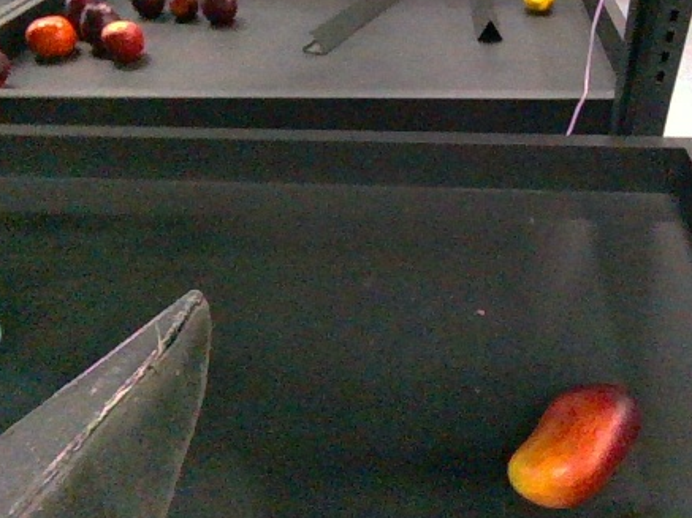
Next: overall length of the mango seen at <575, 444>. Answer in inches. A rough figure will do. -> 5 in
